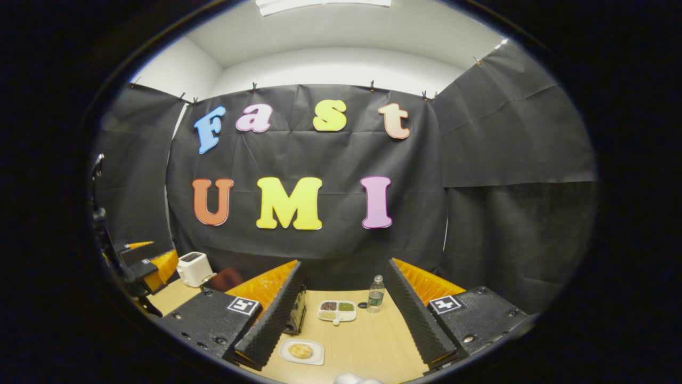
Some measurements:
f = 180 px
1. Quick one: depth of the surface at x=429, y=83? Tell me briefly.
930 millimeters, roughly.
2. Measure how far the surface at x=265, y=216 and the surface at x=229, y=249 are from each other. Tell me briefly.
Approximately 320 millimeters.
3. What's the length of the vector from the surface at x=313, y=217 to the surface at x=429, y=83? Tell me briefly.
Estimated: 1443 millimeters.
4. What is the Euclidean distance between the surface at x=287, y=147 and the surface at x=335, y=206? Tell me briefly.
Looks like 429 millimeters.
